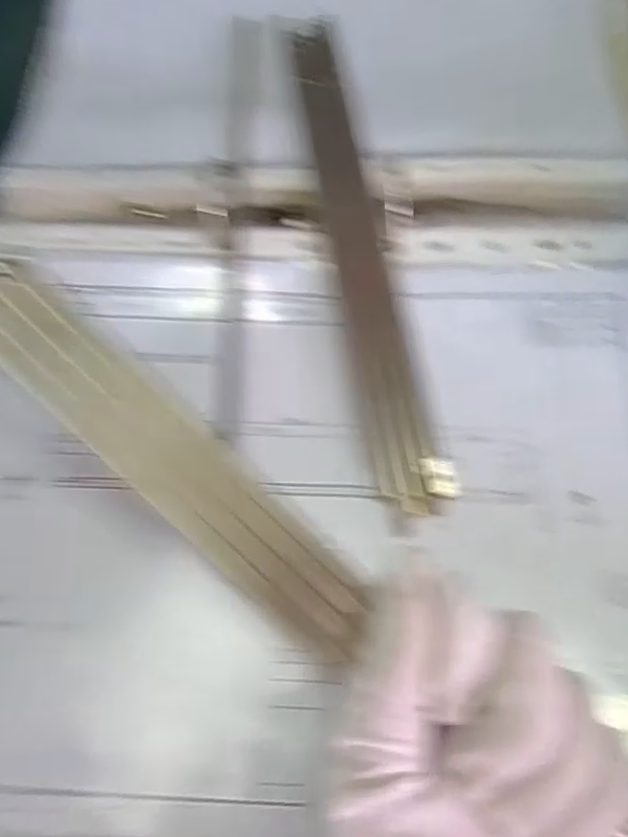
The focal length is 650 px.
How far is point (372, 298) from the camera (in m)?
0.287
